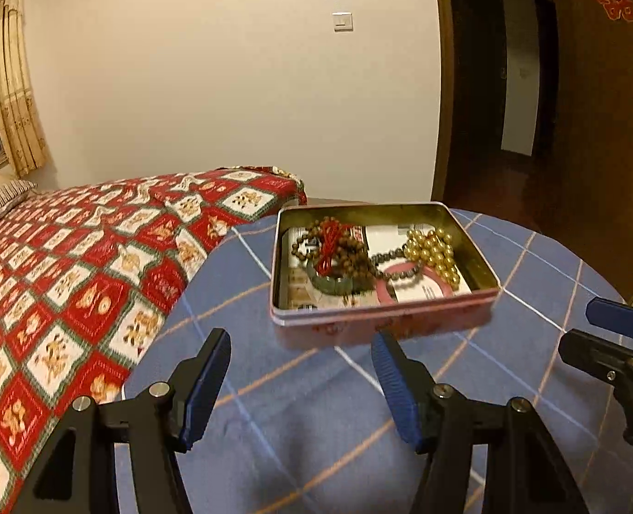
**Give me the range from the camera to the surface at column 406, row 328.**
219 mm.

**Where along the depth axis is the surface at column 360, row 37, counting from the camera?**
975 mm.

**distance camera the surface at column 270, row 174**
612 mm.

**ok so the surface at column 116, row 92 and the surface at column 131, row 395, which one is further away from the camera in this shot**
The surface at column 116, row 92.

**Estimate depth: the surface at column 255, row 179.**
553 mm.

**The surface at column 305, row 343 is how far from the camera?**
221 mm.

